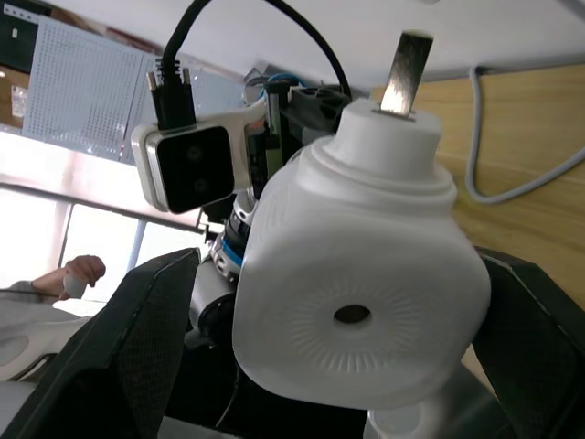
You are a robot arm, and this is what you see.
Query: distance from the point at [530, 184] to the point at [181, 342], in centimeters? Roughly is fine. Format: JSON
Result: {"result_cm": 37}
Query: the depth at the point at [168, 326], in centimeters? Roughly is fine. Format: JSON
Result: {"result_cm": 8}
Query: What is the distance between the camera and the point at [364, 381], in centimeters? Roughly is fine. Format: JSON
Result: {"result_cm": 9}
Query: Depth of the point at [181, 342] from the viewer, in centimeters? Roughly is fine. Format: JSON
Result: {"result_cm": 9}
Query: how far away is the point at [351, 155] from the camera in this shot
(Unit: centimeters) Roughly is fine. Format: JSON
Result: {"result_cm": 7}
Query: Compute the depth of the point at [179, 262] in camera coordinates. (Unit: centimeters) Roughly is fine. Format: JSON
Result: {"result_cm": 9}
